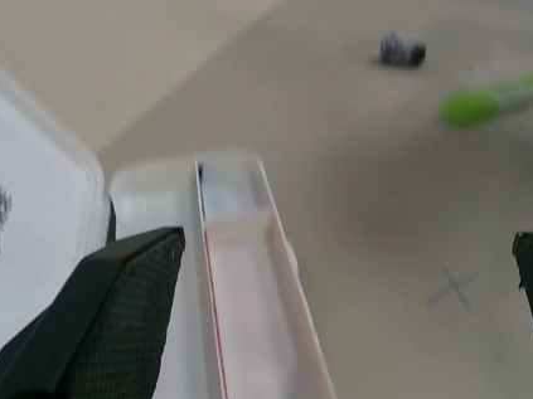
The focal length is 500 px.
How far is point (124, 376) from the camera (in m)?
0.072
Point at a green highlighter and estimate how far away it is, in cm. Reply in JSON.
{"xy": [470, 107], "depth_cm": 36.7}
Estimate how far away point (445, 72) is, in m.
0.435
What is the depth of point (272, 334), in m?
0.210
